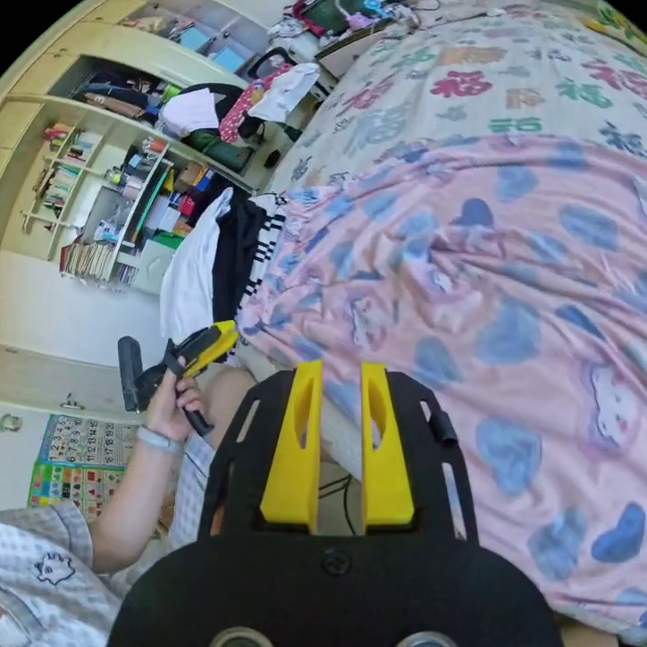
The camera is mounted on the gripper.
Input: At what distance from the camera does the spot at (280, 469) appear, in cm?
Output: 6.6 cm
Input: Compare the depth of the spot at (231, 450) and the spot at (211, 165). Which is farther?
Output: The spot at (211, 165)
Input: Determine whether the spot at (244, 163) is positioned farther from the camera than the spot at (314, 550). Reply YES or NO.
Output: YES
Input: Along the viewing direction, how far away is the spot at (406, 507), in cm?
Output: 5.2 cm
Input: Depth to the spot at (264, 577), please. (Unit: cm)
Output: 3.3 cm
